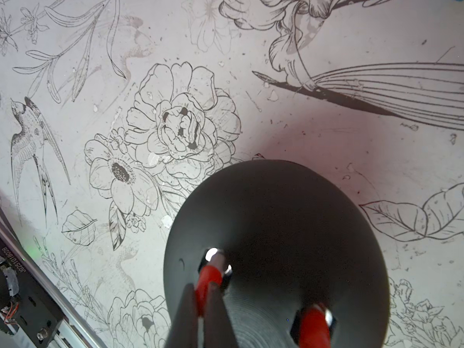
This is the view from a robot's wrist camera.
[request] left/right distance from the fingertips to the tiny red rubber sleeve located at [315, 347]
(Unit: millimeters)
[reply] 38 to the right
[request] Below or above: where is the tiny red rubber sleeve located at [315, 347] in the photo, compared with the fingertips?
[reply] below
